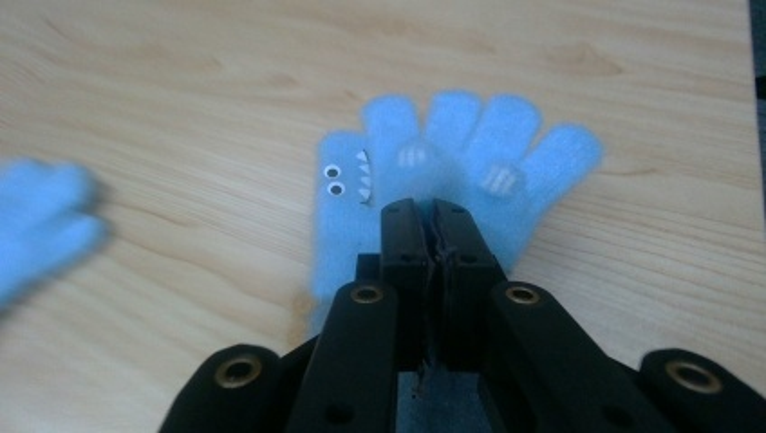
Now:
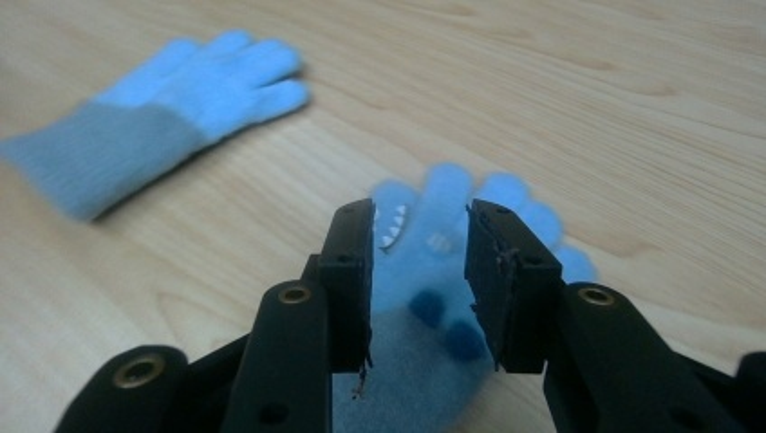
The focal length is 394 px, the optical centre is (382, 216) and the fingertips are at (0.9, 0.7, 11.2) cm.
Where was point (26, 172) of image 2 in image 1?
out of view
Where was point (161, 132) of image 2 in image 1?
out of view
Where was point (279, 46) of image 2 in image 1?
[66, 169]
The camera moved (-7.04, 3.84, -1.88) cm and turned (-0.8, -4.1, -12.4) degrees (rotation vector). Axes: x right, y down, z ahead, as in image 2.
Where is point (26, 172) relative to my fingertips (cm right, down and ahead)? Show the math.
Same point in image 1: out of view, so can't triangulate
Depth ≈ 15.6 cm
Right of the camera = (x - centre x) × depth / focal length = (26 - 382) × 15.6 / 394 = -14.1 cm
Down from the camera = (y - centre y) × depth / focal length = (172 - 216) × 15.6 / 394 = -1.7 cm
From the fingertips = (right, down, depth) - fingertips = (-14.1, -1.7, 15.6) - (0.9, 0.7, 11.2) = (-15.0, -2.4, 4.4) cm
Would closing now pinch that exact spot? no
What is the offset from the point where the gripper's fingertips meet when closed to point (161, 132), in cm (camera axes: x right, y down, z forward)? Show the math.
Same point in image 1: out of view, so can't triangulate
Depth ≈ 17.1 cm
Right of the camera = (x - centre x) × depth / focal length = (161 - 382) × 17.1 / 394 = -9.6 cm
Down from the camera = (y - centre y) × depth / focal length = (132 - 216) × 17.1 / 394 = -3.6 cm
From the fingertips = (right, down, depth) - fingertips = (-9.6, -3.6, 17.1) - (0.9, 0.7, 11.2) = (-10.5, -4.3, 5.9) cm
Would closing now pinch that exact spot? no
